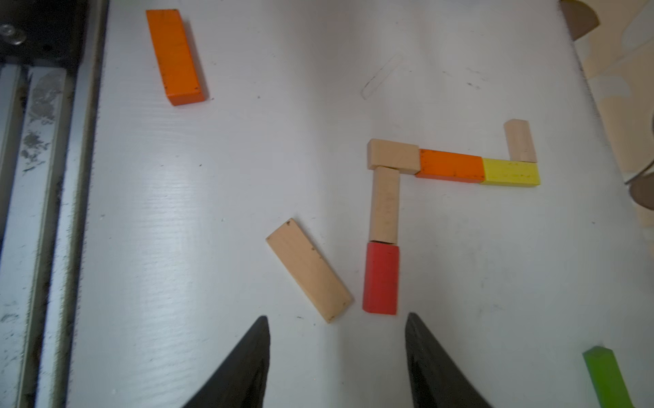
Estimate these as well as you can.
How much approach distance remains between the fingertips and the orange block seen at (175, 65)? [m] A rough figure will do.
Around 0.19 m.

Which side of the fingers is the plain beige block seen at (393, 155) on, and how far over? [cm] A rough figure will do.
Right by 7 cm.

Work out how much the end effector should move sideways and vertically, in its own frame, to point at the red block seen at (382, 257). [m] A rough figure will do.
Right by 0.05 m, down by 0.06 m.

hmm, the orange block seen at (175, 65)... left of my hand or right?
Left.

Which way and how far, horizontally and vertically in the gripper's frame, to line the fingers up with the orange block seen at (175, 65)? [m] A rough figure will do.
Left by 0.15 m, up by 0.10 m.

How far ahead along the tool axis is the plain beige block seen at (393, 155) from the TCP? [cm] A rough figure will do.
Around 19 cm.

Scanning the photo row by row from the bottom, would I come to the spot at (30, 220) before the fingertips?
No.

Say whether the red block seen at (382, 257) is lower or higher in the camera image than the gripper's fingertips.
Higher.

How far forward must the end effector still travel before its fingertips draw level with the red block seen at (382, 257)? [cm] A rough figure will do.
Around 12 cm.

